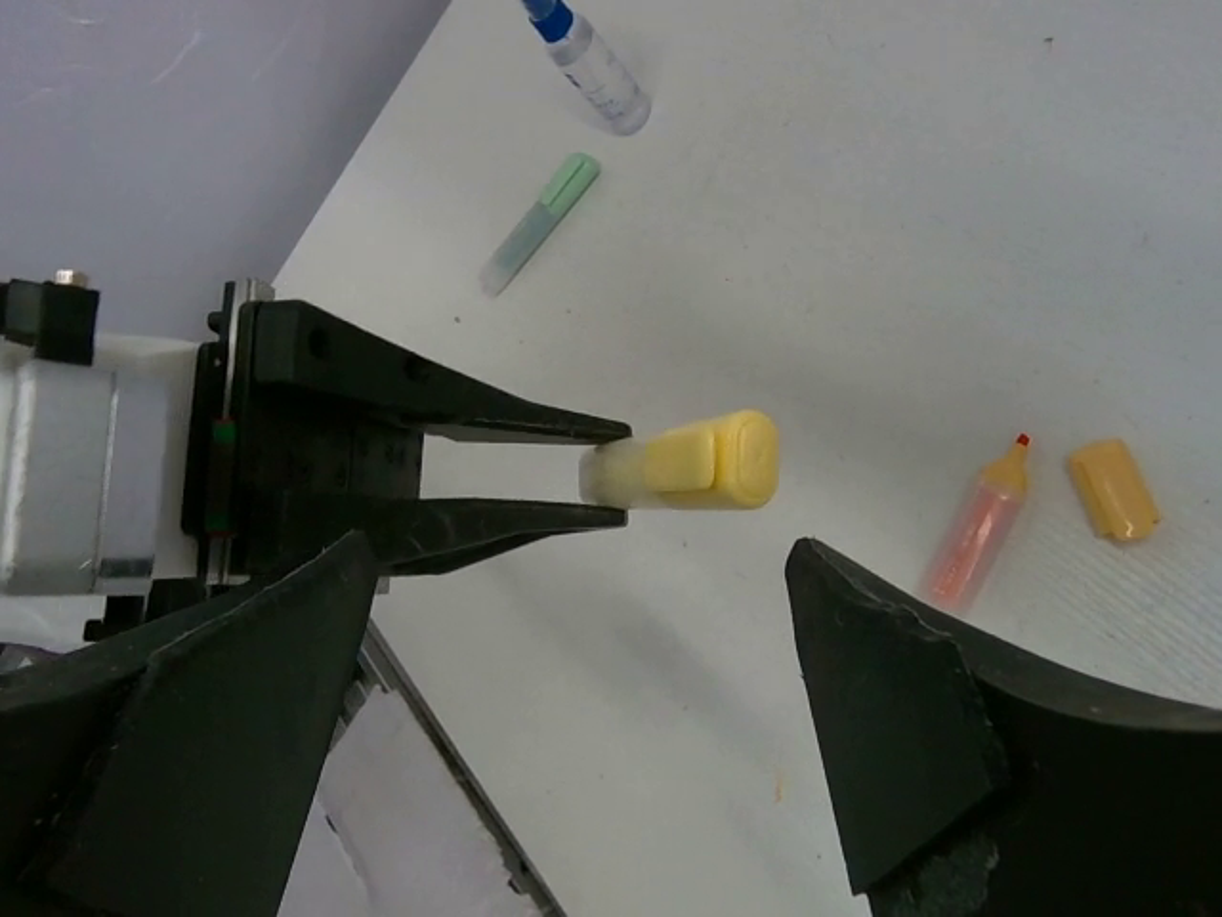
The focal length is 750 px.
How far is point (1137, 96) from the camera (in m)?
0.358
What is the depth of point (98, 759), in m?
0.071
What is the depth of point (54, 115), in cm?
58.4
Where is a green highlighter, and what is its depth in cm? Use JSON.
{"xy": [575, 176], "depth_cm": 52.4}
